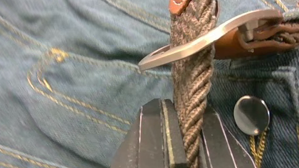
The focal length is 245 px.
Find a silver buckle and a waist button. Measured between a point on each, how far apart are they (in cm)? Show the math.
Silver buckle: pixel (209, 39), depth: about 6.6 cm
Waist button: pixel (251, 115), depth: about 9.3 cm
Difference across the image: about 3.2 cm
Depth difference = 9.3 - 6.6 = 2.7 cm
Distance = sqrt(difference across the image^2 + depth difference^2) = sqrt(3.2^2 + 2.7^2) = 4.2 cm
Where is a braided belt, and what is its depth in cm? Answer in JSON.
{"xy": [191, 70], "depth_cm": 7.1}
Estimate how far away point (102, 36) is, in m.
0.192
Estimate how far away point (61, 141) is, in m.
0.134
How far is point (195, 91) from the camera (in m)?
0.068
